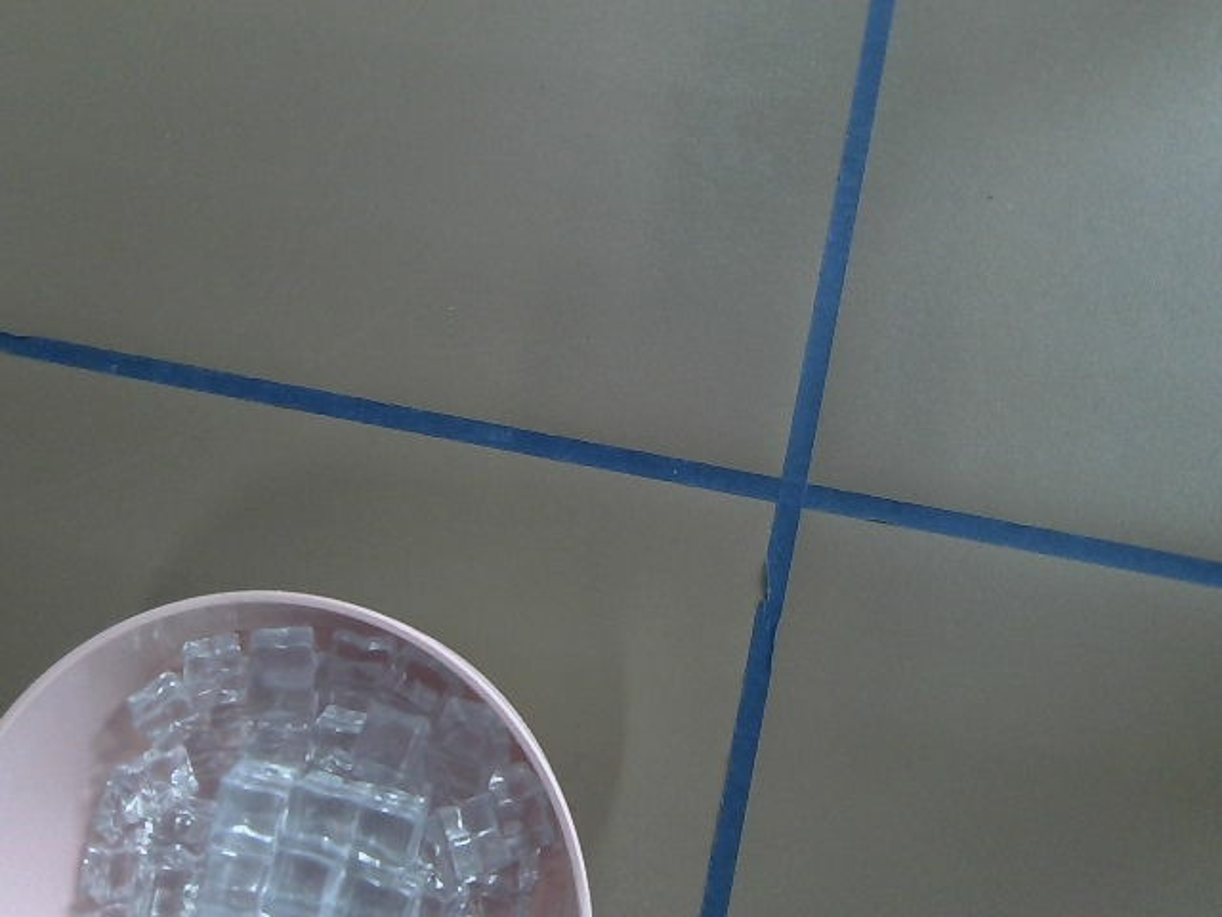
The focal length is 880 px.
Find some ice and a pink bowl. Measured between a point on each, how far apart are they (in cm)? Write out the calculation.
Ice: pixel (163, 711), depth ≈ 30.8 cm
Pink bowl: pixel (65, 730), depth ≈ 29.2 cm
Offset across the image ≈ 2.4 cm
Depth offset = 30.8 - 29.2 = 1.6 cm
Distance = √(offset across the image² + depth offset²) = √(2.4² + 1.6²) = 2.9 cm
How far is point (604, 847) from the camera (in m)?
0.350
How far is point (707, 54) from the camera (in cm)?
37.5
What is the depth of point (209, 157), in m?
0.383
